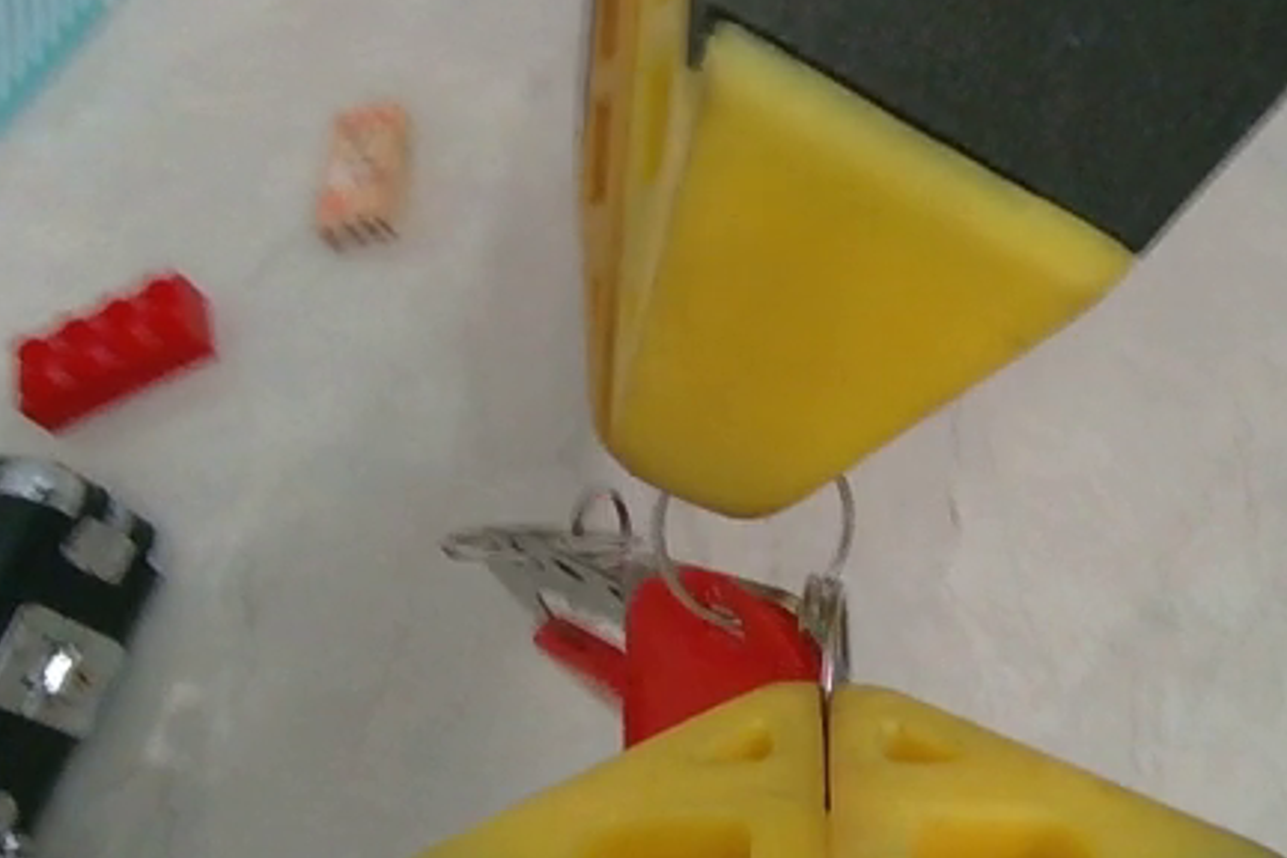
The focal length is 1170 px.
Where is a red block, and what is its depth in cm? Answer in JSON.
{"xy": [141, 338], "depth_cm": 41.4}
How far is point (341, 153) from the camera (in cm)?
45.5
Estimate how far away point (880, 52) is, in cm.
7.7
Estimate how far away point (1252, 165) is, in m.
0.39
